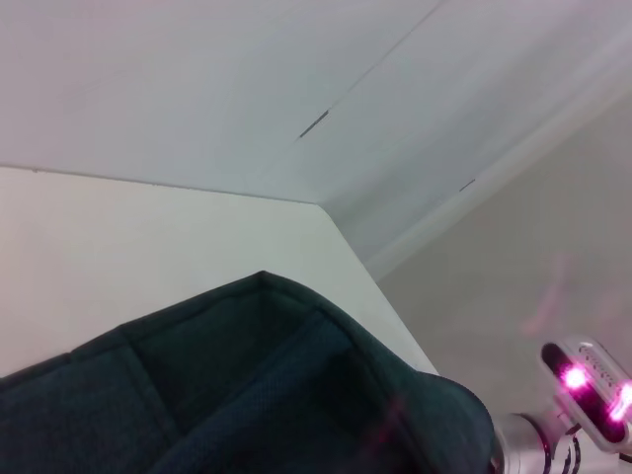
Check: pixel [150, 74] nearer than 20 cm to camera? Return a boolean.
False
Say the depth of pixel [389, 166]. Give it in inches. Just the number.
35.8
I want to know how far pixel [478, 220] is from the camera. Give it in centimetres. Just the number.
149.3
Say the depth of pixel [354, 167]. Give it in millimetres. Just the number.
835
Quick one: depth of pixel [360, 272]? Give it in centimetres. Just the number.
86.4
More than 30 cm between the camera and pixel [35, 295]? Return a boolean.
True
